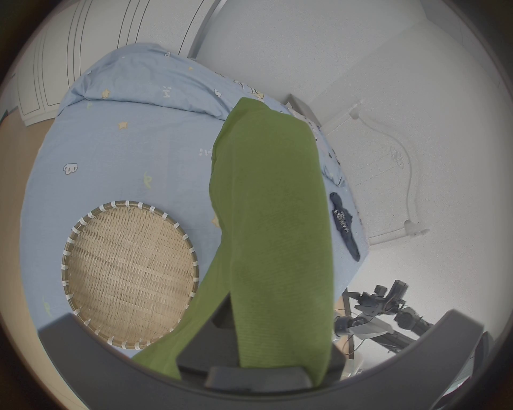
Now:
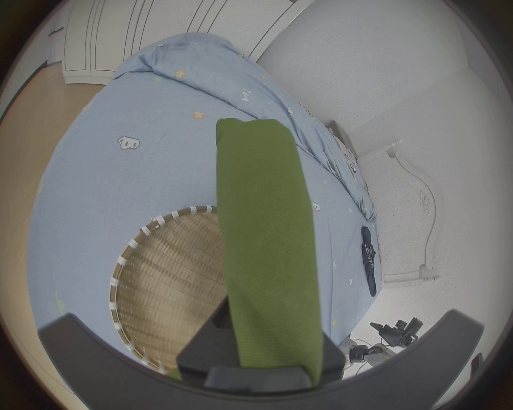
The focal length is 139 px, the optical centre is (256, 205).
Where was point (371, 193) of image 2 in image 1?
[340, 158]
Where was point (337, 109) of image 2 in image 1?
[290, 82]
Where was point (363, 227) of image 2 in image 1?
[331, 193]
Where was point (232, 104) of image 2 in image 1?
[156, 104]
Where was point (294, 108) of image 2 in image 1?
[224, 89]
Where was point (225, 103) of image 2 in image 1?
[149, 105]
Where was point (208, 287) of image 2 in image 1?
[141, 272]
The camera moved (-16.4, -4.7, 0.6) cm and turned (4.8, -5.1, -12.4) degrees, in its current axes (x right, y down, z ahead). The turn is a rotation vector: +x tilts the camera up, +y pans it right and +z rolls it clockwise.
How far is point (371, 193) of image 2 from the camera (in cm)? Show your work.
Same point in image 1: (340, 158)
Lens distortion: too large to triangulate
Depth: about 124.8 cm
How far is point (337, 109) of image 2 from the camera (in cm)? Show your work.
Same point in image 1: (290, 82)
Lens distortion: too large to triangulate
Depth: about 130.2 cm
